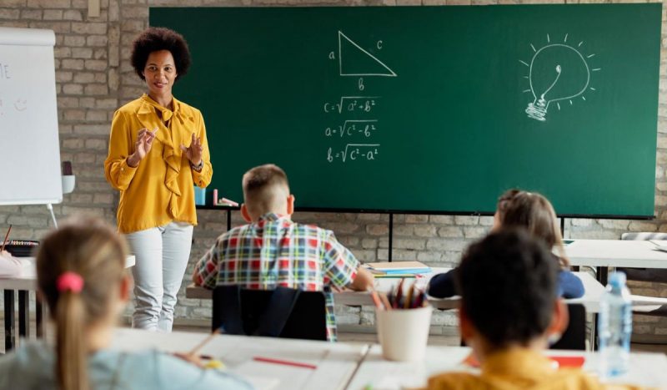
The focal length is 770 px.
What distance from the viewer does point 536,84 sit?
5109mm

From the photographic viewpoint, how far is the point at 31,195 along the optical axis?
4.46m

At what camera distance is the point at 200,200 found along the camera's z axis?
5.25m

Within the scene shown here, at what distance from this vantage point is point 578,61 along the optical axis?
16.6 feet

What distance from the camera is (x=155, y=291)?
3707mm

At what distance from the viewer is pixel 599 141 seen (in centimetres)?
505

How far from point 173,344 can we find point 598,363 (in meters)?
1.09

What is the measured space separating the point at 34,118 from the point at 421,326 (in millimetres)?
3362

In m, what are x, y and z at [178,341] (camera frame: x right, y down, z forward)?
(-0.42, 0.40, 2.09)

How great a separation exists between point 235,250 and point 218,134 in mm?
2909

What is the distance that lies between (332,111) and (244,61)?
0.70 metres

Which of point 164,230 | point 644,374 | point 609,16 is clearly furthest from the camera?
point 609,16

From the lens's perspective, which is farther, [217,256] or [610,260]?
[610,260]

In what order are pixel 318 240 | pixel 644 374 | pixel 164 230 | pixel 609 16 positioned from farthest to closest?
pixel 609 16
pixel 164 230
pixel 318 240
pixel 644 374

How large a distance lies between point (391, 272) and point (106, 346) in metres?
1.91

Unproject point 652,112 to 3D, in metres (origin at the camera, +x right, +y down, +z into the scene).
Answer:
(2.06, -0.53, 4.99)

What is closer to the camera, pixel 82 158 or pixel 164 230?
pixel 164 230

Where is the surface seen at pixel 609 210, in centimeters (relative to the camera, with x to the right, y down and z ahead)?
(180, 10, 504)

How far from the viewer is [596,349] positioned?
3.88 metres

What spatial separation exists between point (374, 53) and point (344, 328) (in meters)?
1.97

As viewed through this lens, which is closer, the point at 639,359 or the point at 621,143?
the point at 639,359

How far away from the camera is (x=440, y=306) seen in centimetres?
274

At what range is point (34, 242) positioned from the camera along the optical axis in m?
3.60
